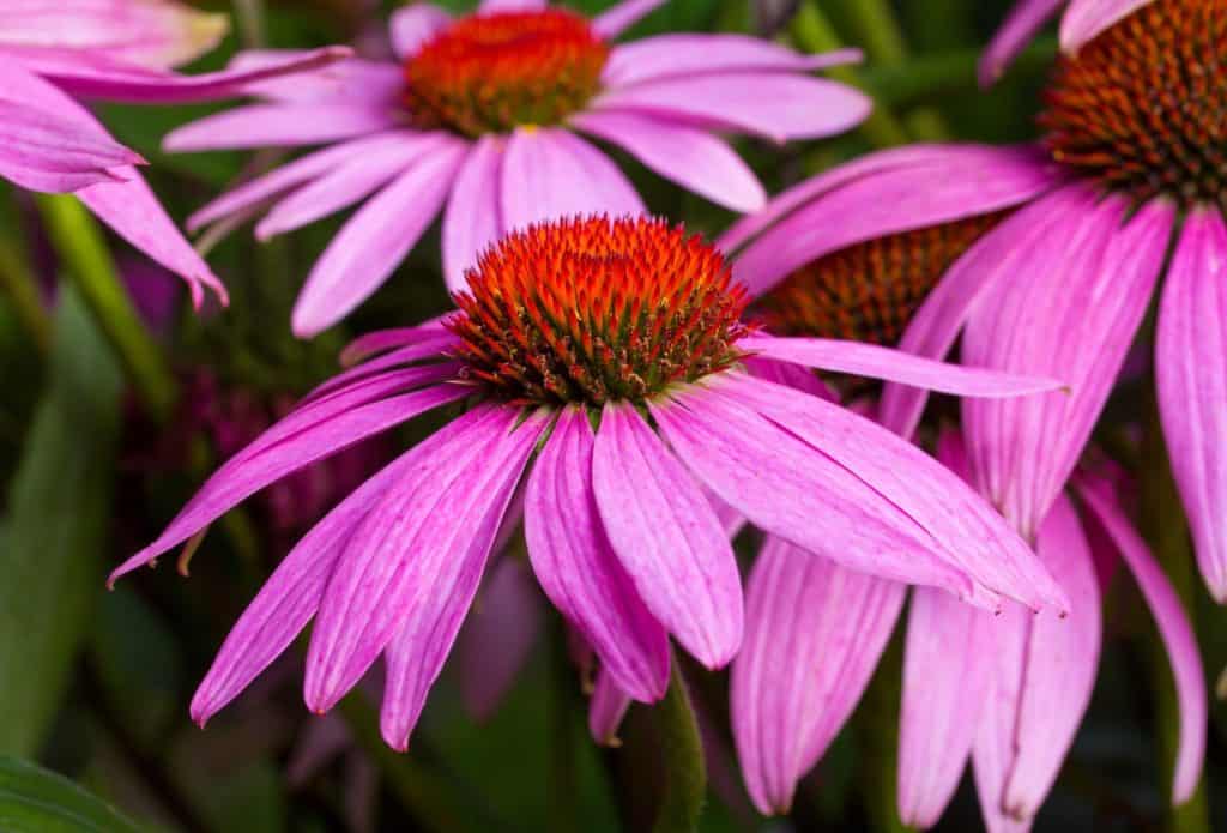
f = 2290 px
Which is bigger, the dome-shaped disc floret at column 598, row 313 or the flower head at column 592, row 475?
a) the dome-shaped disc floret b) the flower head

b

